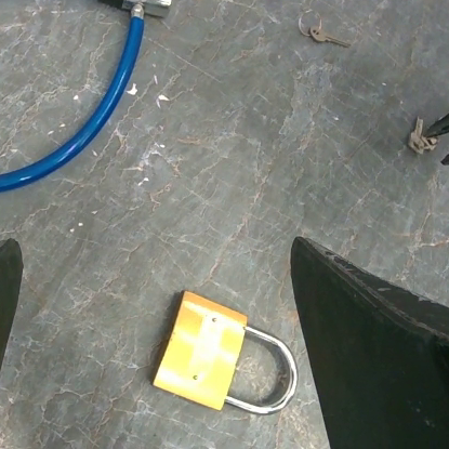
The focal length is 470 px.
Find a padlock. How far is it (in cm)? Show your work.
Location: (221, 353)
Endpoints: (211, 407), (247, 323)
Size in pixels = √((247 - 211)² + (407 - 323)²) = 91 px
Physical size ≈ 6.0 cm
Distance from the camera = focal length · physical size / size in pixels = 470 · 6.0 / 91 = 31.0 cm
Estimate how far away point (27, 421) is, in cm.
29.1
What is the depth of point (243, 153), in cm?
38.5
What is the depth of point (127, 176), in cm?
35.5
